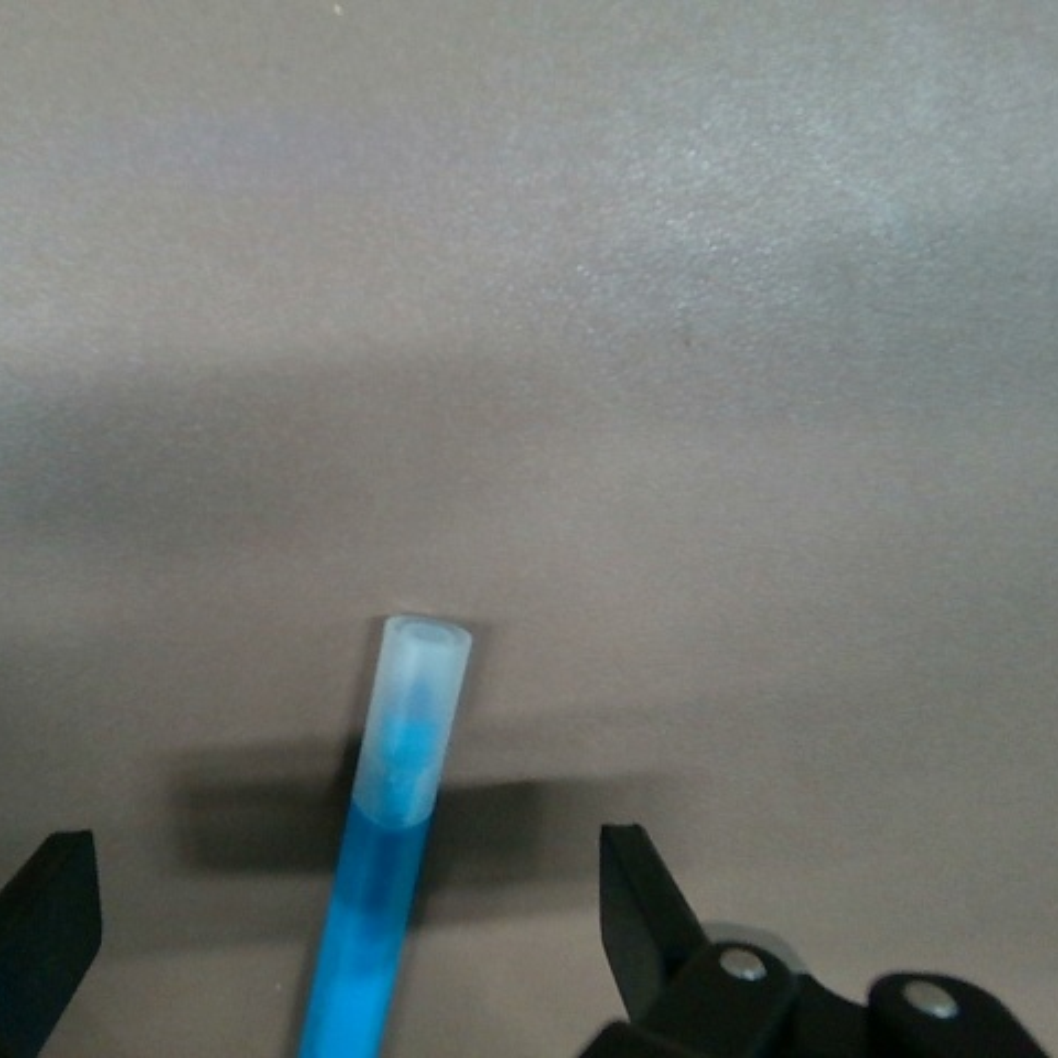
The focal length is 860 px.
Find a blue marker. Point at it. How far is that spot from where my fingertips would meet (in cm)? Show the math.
Where the fingertips would meet: at (350, 843), depth ≈ 16.4 cm
Blue marker: at (424, 660), depth ≈ 15.1 cm
Ahead = object depth - fingertip depth = 15.1 - 16.4 = -1.3 cm
Right of the fingertips ≈ 1.4 cm
Down from the fingertips ≈ -3.7 cm
Distance = √(ahead² + right² + down²) = √((-1.3)² + 1.4² + (-3.7)²) = 4.2 cm
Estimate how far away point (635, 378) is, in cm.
14.6
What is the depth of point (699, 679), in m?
0.159
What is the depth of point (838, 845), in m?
0.167
